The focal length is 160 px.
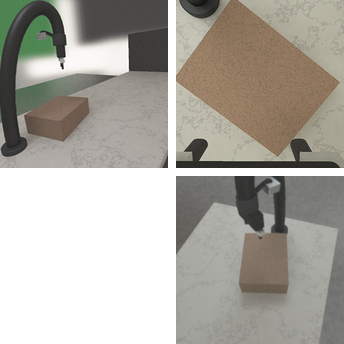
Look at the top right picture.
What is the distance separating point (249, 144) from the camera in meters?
0.414

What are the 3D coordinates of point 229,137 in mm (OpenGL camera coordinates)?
(-78, -138, -411)

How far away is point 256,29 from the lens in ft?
0.974

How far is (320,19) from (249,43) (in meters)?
0.200

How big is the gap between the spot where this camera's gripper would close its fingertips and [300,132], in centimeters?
31.0

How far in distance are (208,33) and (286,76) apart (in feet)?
0.547

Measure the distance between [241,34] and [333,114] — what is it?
299 millimetres

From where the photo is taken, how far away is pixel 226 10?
29.2cm

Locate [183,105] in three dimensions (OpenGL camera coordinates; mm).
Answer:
(-194, -55, -400)

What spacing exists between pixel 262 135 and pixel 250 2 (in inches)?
11.90

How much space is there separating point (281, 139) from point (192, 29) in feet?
1.056

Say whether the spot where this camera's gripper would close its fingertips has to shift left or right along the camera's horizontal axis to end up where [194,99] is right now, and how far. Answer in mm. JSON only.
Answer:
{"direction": "left", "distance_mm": 156}

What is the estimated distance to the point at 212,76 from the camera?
0.998ft

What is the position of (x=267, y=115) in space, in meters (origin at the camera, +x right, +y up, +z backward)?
(0.015, -0.062, -0.315)

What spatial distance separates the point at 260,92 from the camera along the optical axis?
1.015ft

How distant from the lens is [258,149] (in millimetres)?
416

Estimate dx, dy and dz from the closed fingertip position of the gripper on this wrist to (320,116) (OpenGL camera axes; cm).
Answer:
(16.2, -3.3, -27.5)

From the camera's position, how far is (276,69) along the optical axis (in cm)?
30.5

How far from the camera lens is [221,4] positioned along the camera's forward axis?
1.235ft

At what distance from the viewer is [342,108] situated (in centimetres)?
40.9

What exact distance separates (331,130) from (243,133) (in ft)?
0.746
